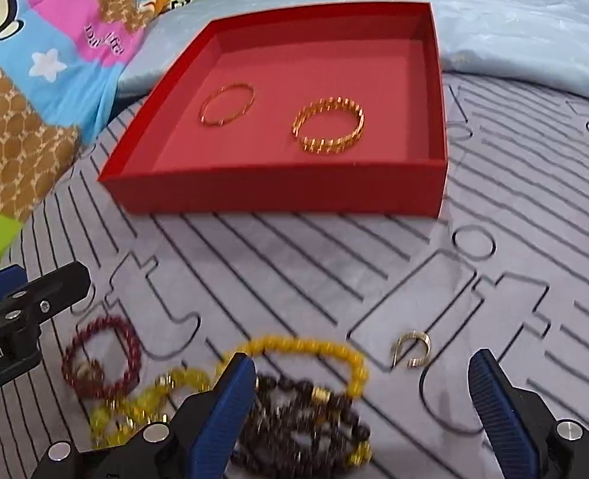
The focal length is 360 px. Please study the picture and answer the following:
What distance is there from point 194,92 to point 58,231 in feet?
0.631

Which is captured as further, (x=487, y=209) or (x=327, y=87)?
(x=327, y=87)

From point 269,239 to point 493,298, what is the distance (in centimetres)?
13.5

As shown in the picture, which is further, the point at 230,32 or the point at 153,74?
the point at 153,74

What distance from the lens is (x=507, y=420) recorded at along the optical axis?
71 mm

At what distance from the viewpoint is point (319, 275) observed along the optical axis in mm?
201

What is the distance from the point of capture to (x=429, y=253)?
0.194m

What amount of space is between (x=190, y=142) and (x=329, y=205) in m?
0.163

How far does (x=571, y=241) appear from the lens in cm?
17.6

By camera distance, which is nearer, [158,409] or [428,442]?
[428,442]

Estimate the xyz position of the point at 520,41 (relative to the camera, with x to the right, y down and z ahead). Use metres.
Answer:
(0.252, -0.244, 0.325)

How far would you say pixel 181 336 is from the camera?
19.5cm

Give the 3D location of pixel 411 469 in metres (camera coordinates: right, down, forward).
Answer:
(0.045, 0.096, 0.125)

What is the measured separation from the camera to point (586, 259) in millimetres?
165

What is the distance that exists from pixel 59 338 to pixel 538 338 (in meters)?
0.298

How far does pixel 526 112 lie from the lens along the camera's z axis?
10.71 inches

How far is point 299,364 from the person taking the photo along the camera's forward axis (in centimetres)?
17.0

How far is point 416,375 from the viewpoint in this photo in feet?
0.499

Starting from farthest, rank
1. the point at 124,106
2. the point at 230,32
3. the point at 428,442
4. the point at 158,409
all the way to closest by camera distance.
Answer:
1. the point at 124,106
2. the point at 230,32
3. the point at 158,409
4. the point at 428,442

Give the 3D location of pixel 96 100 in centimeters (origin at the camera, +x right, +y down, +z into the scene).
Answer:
(-28.6, -19.6, 43.6)

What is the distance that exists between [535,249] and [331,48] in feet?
0.936

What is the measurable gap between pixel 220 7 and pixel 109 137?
16.26 inches

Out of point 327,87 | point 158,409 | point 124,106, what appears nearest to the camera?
point 158,409
